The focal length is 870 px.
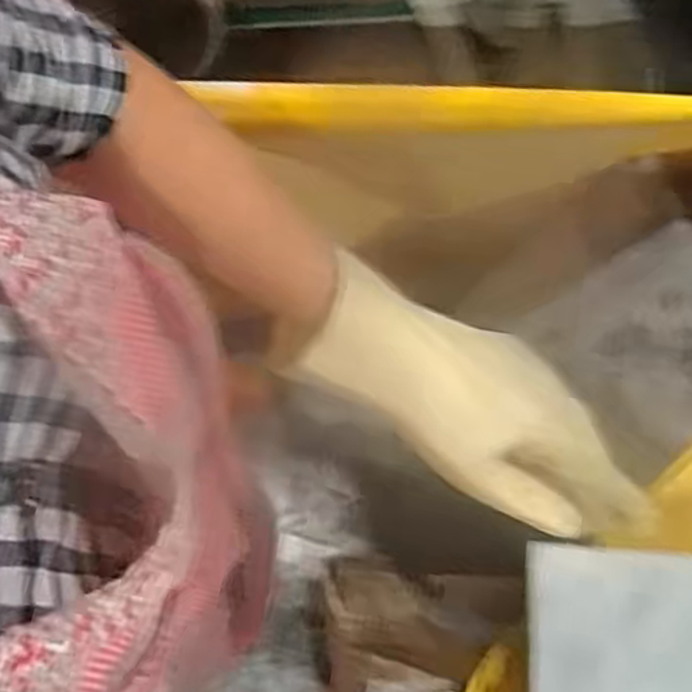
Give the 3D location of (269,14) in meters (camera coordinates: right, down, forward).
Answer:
(-0.082, -0.352, 0.876)

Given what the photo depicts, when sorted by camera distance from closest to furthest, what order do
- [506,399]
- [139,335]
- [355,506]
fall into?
1. [139,335]
2. [506,399]
3. [355,506]

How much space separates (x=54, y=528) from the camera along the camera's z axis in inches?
11.30

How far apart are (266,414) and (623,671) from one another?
847 millimetres

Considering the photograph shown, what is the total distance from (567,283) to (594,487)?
0.493 m

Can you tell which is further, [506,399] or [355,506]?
[355,506]

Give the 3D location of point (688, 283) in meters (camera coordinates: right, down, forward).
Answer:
(0.295, -0.058, 0.767)

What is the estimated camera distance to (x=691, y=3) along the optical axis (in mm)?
880

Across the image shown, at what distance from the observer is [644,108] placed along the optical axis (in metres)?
0.584

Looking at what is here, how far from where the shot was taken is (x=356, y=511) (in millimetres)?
1257

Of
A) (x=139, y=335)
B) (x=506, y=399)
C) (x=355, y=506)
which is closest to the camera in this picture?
(x=139, y=335)

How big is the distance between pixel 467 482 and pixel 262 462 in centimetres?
87.9

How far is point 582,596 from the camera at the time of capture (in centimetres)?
46.4

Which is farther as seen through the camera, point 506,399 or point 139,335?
point 506,399

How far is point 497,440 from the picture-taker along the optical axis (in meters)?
0.406

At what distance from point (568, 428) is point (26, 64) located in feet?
0.919

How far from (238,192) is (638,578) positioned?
0.279 m

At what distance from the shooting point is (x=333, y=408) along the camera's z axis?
1265mm

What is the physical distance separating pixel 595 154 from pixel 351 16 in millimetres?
302

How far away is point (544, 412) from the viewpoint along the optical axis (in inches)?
16.21

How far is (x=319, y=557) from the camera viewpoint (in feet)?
4.114

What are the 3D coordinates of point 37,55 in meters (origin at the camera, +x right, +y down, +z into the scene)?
(-0.115, -0.108, 0.307)
